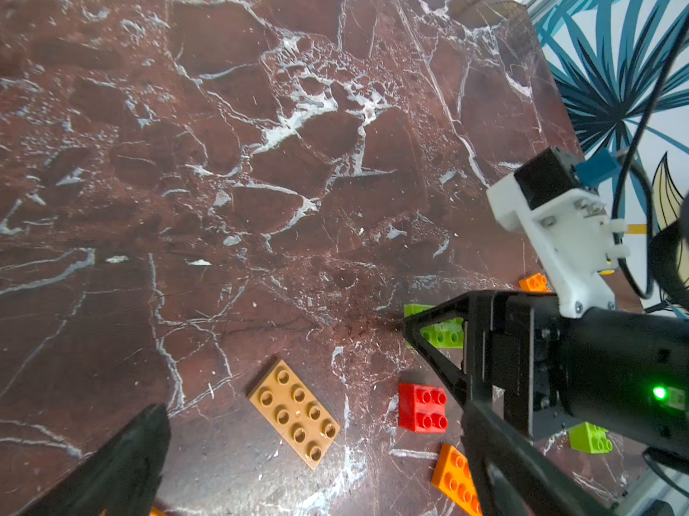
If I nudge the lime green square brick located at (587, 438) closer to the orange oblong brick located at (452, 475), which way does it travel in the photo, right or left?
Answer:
Left.
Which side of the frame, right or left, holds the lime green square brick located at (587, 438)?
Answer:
Right.
